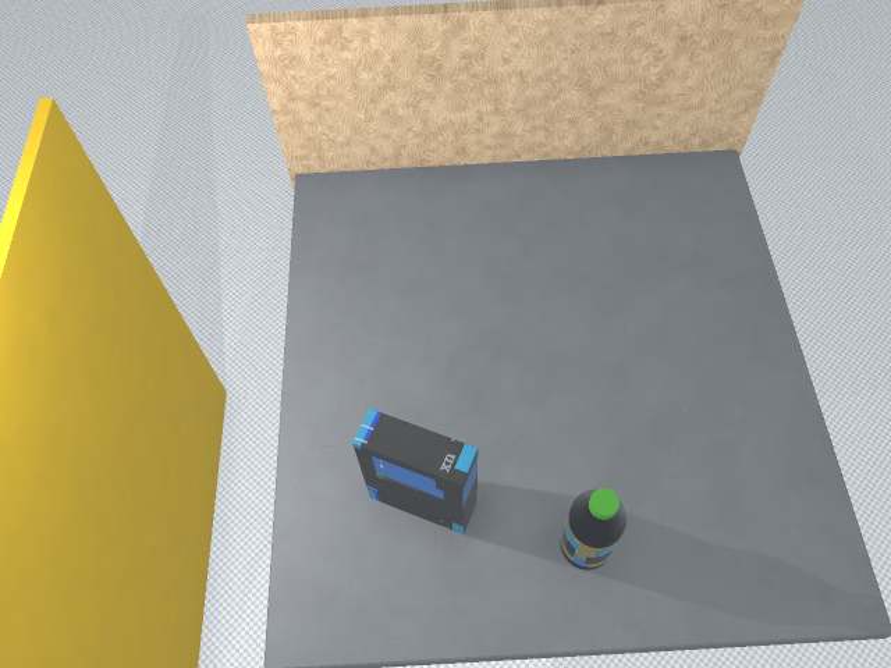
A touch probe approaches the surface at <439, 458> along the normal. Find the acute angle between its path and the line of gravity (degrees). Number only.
0
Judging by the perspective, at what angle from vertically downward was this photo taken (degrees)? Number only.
31
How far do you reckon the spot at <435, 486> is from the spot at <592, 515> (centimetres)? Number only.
17.0
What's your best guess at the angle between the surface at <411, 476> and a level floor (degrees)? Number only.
90
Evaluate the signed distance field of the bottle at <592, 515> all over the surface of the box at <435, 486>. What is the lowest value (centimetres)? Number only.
11.1
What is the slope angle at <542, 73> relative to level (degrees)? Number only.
90
